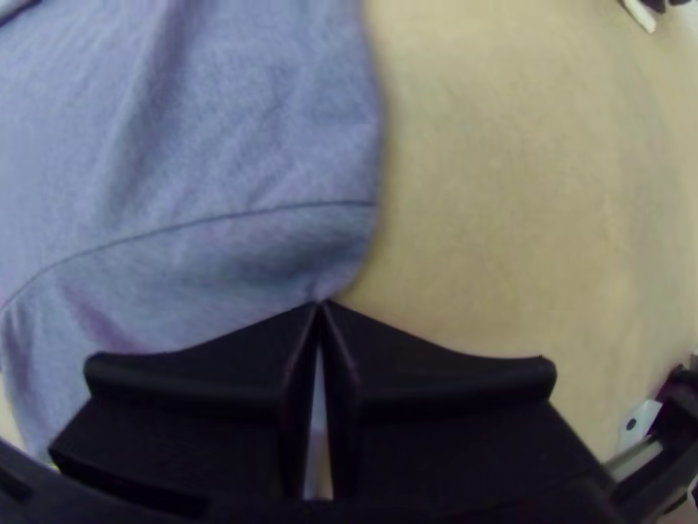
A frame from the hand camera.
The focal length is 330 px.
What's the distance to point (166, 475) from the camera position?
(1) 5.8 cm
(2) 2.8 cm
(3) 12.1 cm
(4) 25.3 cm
2
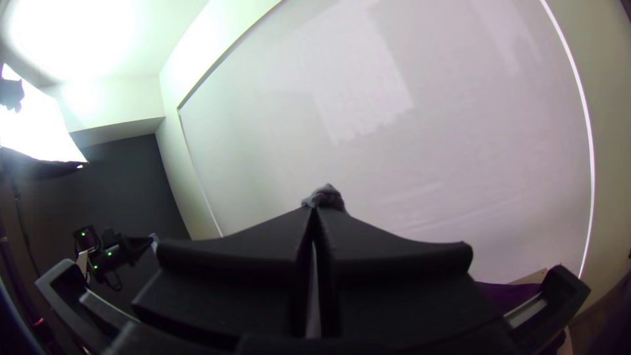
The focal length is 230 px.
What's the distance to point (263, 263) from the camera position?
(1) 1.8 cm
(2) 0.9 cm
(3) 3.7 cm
3
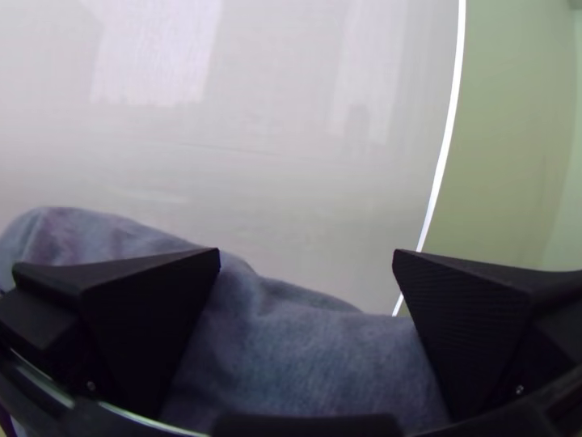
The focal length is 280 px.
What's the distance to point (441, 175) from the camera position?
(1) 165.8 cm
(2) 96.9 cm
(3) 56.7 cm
3
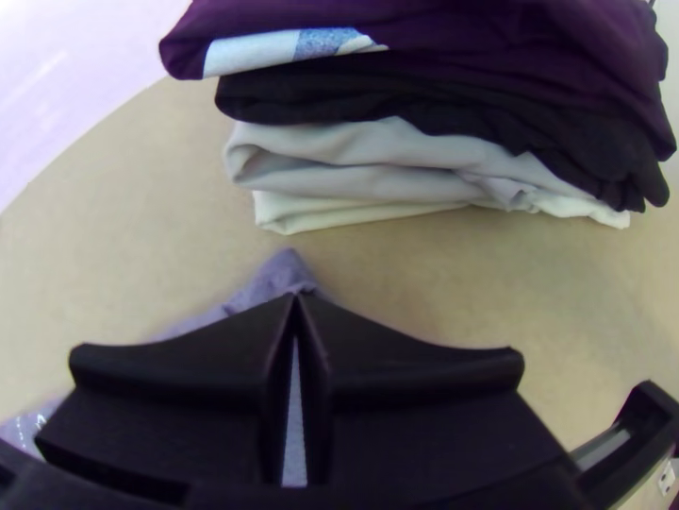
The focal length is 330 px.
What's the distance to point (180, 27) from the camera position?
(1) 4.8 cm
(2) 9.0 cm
2
